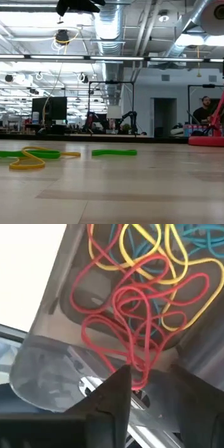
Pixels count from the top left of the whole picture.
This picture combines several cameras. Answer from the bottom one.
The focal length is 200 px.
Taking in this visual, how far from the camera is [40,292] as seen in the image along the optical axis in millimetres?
166

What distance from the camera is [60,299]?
0.169m

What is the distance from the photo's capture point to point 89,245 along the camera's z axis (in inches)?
5.69

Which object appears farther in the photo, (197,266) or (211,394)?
(197,266)

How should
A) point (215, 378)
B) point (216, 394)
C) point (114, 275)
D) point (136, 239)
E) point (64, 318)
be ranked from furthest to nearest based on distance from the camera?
point (215, 378)
point (64, 318)
point (114, 275)
point (136, 239)
point (216, 394)

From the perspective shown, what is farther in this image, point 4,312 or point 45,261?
point 4,312

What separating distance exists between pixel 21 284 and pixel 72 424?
0.495 ft

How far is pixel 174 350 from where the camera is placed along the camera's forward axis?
0.203m

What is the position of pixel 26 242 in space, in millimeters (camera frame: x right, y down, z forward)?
(-58, -64, 144)

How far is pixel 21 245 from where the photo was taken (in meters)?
0.145

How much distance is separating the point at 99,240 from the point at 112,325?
0.071 m

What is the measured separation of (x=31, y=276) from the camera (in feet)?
0.520

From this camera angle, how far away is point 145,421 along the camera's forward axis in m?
0.150

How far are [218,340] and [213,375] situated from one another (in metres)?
0.047

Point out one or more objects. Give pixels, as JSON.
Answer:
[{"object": "smoky translucent plastic bin", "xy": [50, 349]}]

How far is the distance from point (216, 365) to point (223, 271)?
99 mm

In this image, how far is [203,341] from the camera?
18.9 cm

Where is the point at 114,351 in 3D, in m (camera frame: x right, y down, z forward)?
(0.003, 0.016, 0.206)
